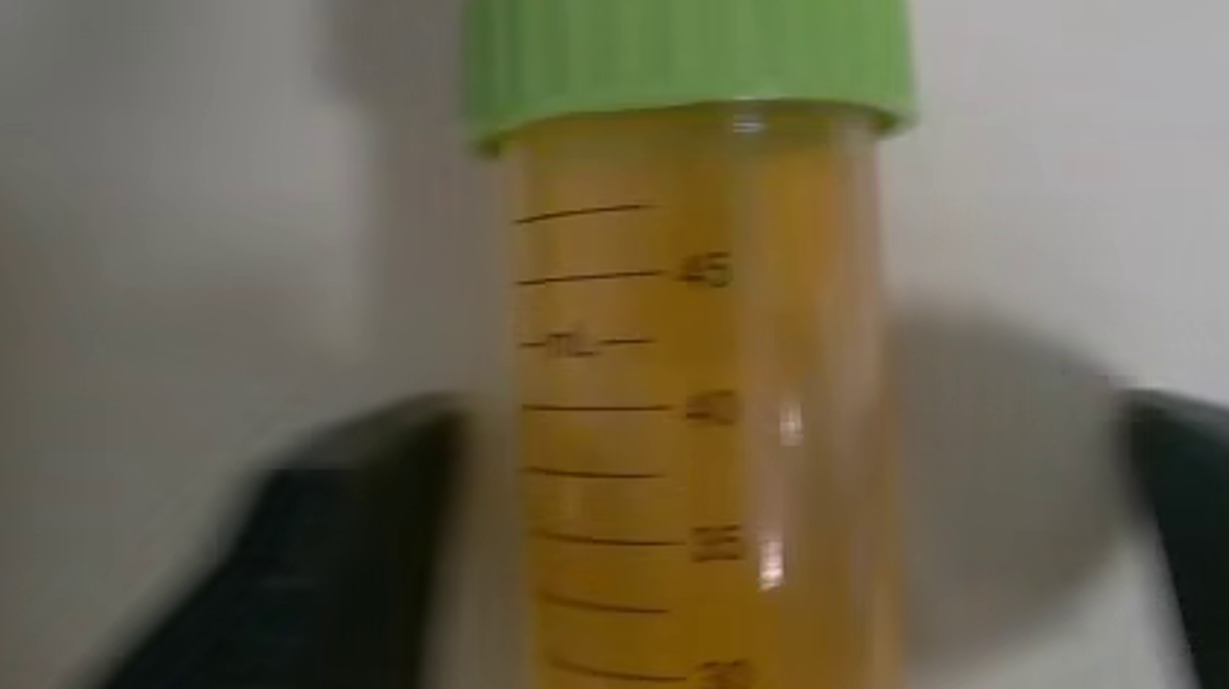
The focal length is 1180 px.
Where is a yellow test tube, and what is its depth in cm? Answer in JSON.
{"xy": [681, 95], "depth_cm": 8.5}
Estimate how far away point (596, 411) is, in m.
0.09
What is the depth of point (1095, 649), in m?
0.11
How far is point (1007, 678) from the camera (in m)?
0.11
